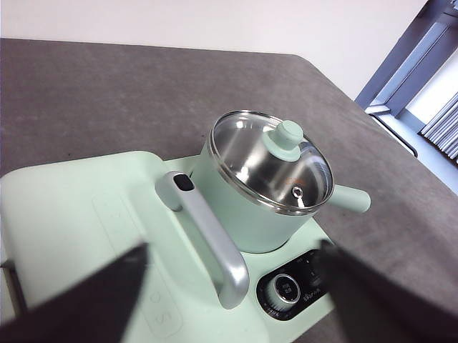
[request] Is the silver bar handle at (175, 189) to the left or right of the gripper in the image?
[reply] Left
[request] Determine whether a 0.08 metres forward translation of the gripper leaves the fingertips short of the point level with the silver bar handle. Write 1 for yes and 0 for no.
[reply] 1
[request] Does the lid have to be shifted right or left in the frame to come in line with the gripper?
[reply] Left
